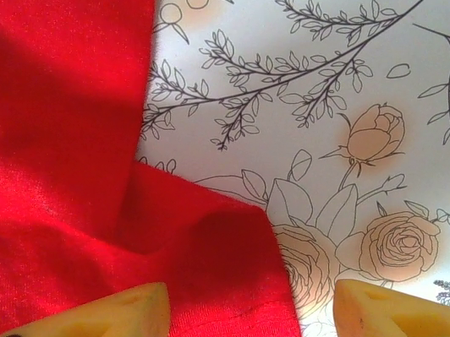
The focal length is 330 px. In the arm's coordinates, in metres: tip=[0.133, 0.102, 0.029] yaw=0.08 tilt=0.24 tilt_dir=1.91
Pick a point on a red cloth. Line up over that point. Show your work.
Red cloth: at (79, 223)
Spot straight below the gripper: (254, 263)
Offset right in the picture ≈ -0.055 m
Offset up in the picture ≈ 0.017 m
Picture right, in the arm's axes = (cos(yaw), sin(yaw)) = (cos(0.08), sin(0.08)) = (0.997, 0.080)
Picture up, in the arm's axes = (-sin(yaw), cos(yaw)) = (-0.080, 0.997)
Move = offset right · picture right + offset up · picture up = -0.055 · (0.997, 0.080) + 0.017 · (-0.080, 0.997) = (-0.056, 0.013) m
Target = tip + move = (0.133, 0.102) + (-0.056, 0.013) = (0.077, 0.115) m
Distance to move = √((-0.056)² + 0.013²) = 0.057 m
Lined up before moving (within 0.02 m)? 0.057 ≥ 0.02, so no
